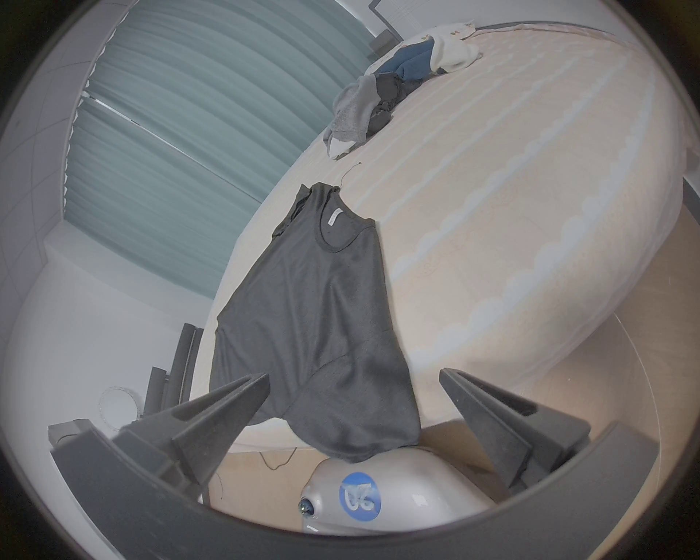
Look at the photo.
Question: How far is the spot at pixel (236, 165) from me, looking through this camera? No need to be exact.
Answer: around 130 cm

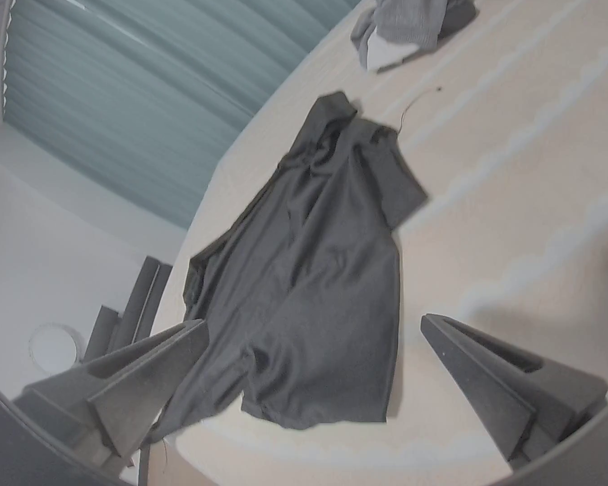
Question: How far is the spot at pixel (127, 74) from me, looking through this camera? No need to be exact.
Answer: around 115 cm

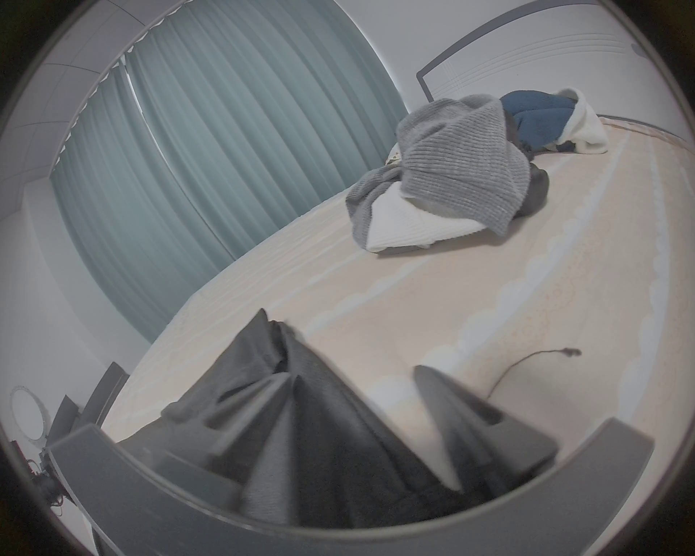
Question: How far is the spot at pixel (294, 132) from me, looking through this camera? No need to be exact.
Answer: around 102 cm

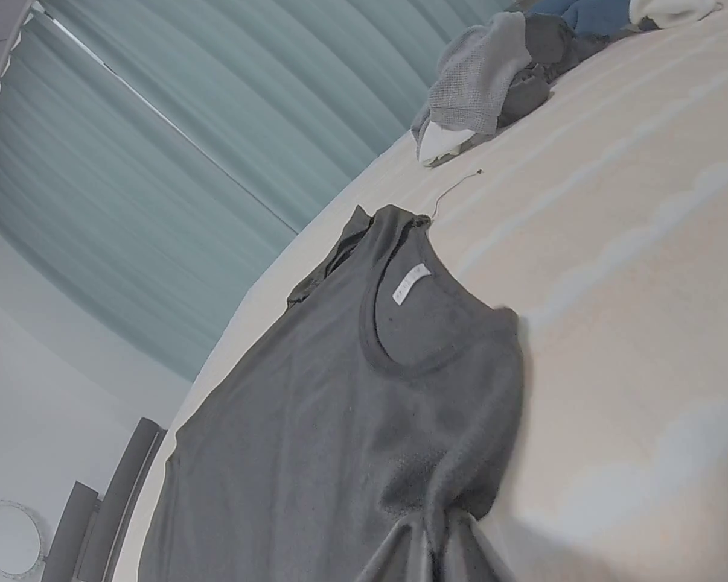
Question: How far is the spot at pixel (465, 255) from me, looking through this camera? No need to be exact.
Answer: around 19 cm

